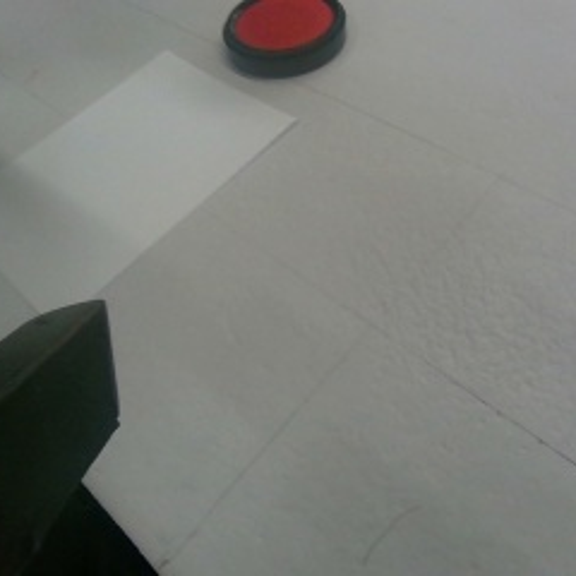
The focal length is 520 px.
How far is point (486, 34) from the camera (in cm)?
28.0
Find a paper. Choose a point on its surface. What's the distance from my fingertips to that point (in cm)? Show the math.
Where the fingertips would meet: at (361, 317), depth: about 11.2 cm
Paper: at (73, 210), depth: about 24.6 cm
Ahead = object depth - fingertip depth = 24.6 - 11.2 = 13.4 cm
Right of the fingertips: about -12.6 cm
Down from the fingertips: about -4.3 cm
Straight-line distance = sqrt(ahead^2 + right^2 + down^2) = sqrt(13.4^2 + (-12.6)^2 + (-4.3)^2) = 18.9 cm
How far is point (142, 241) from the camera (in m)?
0.231
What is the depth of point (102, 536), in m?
0.168
